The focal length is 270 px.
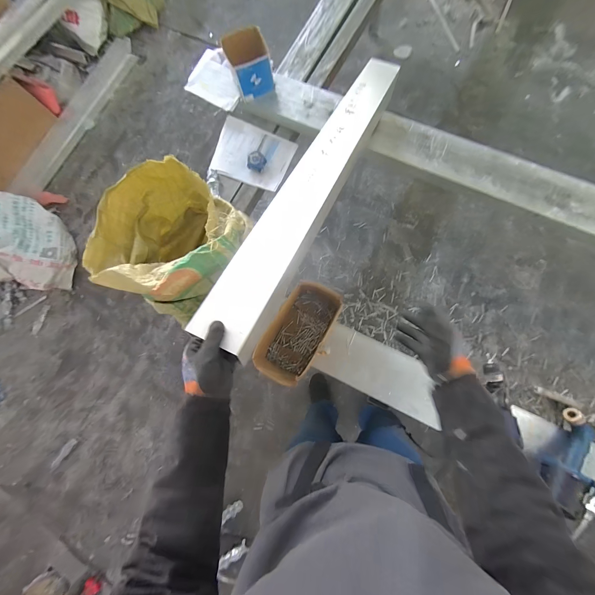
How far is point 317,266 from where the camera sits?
58.39 inches

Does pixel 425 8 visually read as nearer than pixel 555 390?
No

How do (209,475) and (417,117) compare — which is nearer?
(209,475)

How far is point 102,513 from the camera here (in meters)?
1.37

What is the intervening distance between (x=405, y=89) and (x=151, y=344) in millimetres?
2106

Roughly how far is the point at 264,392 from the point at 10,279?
5.169ft

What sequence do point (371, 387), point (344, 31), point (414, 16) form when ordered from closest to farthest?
point (371, 387) → point (344, 31) → point (414, 16)

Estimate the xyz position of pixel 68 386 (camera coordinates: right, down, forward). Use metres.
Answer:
(-1.268, 0.492, 1.489)

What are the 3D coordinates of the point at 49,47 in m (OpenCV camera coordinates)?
(-1.545, -1.558, 1.676)

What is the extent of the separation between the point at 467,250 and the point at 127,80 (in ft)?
7.85

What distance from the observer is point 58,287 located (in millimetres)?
1566

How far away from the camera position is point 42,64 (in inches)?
66.62

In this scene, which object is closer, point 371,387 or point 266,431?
point 371,387

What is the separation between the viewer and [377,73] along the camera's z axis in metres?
0.81

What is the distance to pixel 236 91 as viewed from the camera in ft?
3.22

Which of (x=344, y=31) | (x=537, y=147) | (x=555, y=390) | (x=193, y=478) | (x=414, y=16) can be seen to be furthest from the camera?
(x=414, y=16)

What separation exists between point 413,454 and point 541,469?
1.059 feet

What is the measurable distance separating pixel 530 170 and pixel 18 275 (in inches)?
92.09

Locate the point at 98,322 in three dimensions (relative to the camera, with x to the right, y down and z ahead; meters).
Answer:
(-1.128, 0.142, 1.527)

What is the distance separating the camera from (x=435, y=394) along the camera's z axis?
0.46m

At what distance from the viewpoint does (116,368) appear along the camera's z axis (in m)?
1.46

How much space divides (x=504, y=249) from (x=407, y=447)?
121.7 cm

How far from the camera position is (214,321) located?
45.0cm
